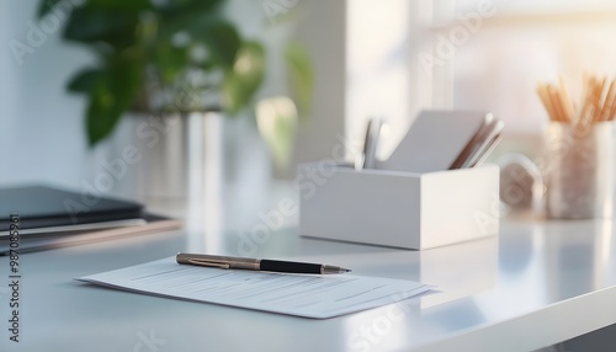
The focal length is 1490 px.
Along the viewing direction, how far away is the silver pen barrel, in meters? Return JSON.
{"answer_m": 1.23}

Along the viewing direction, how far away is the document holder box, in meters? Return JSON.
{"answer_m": 1.37}

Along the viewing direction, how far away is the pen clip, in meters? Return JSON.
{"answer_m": 1.23}

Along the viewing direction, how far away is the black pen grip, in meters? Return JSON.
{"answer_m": 1.19}

